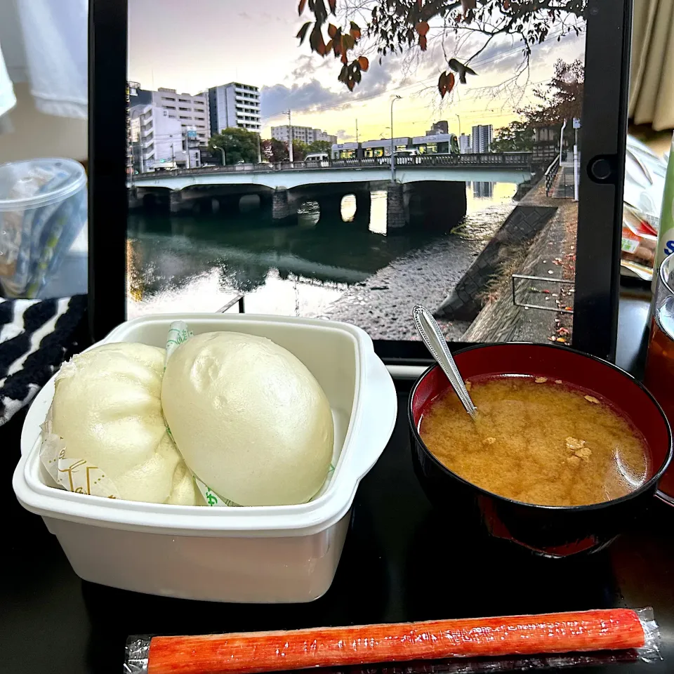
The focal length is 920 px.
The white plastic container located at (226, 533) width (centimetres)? 16 cm
